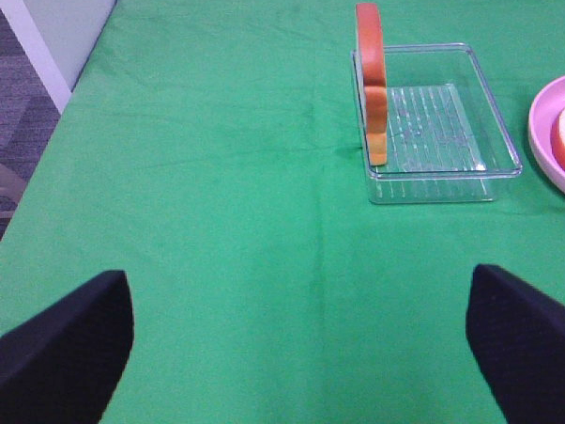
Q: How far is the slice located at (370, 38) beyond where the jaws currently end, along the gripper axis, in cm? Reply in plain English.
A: Along the tool axis, the slice located at (370, 38) sits beyond the tool tip by 31.3 centimeters.
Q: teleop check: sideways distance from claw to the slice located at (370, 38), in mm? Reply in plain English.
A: The sideways correction needed to align the end effector with the slice located at (370, 38) is 66 millimeters right.
